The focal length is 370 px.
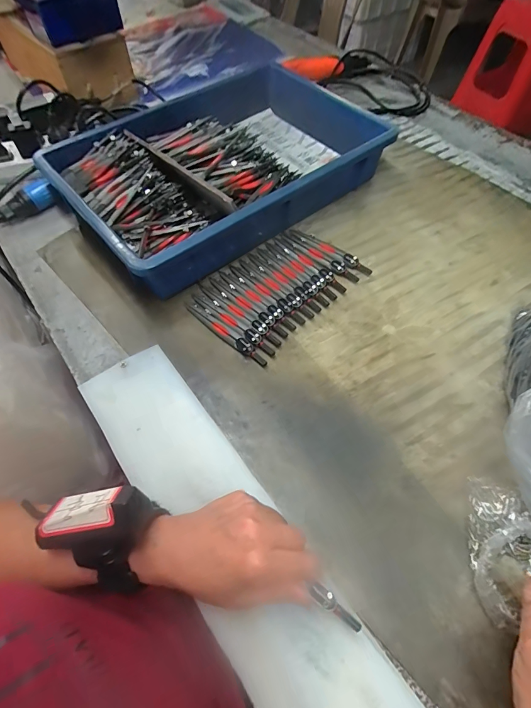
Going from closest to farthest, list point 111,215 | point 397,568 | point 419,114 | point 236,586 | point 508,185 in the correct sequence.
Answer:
point 236,586 < point 397,568 < point 111,215 < point 508,185 < point 419,114

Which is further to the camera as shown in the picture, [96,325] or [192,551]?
[96,325]

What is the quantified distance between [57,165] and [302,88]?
40.4 cm

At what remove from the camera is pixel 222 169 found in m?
0.507

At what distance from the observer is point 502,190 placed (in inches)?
22.14

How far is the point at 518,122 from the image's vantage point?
1.648 meters

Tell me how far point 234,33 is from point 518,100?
1.355 meters

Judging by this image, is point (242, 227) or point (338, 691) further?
point (242, 227)

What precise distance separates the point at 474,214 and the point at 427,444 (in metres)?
0.371

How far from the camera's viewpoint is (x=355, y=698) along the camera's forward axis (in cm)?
25.7

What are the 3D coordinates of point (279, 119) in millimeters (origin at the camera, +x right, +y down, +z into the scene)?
(25, -418, 654)

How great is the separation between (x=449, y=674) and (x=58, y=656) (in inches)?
10.62

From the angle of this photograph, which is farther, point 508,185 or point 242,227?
point 508,185

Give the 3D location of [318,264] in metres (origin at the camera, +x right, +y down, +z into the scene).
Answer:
(0.069, -0.117, 0.478)

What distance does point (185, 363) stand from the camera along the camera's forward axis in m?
0.405

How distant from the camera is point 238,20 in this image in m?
0.855

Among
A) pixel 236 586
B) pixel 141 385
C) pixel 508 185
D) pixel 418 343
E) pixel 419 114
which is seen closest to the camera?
pixel 236 586

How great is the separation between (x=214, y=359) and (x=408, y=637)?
0.986ft

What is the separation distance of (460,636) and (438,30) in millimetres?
2326

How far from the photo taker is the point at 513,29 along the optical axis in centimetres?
141.2

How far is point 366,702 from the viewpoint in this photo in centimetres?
25.6

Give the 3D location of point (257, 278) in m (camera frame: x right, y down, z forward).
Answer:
(-0.010, -0.097, 0.468)

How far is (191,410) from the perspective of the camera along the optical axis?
366 mm
